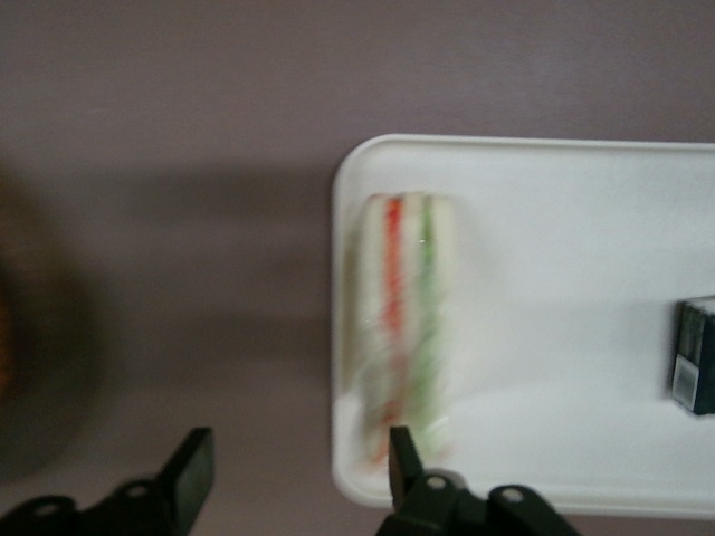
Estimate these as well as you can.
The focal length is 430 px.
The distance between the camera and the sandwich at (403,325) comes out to 23.3 cm.
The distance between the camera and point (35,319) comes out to 30.0 cm.
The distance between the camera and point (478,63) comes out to 24.7 cm.
